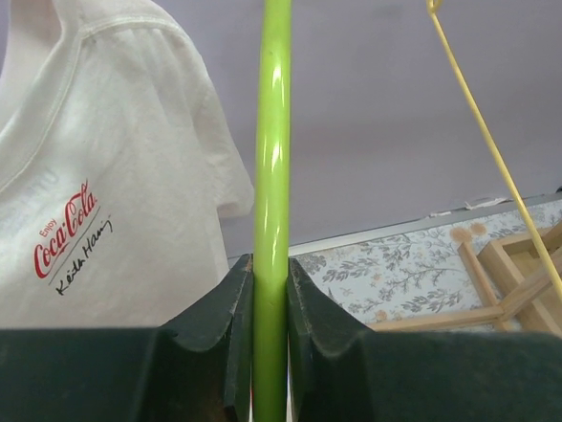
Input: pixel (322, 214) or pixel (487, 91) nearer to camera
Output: pixel (487, 91)
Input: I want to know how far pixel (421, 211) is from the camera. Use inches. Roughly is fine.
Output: 29
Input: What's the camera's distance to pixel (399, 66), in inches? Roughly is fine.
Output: 19
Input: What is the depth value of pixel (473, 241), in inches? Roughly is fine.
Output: 27
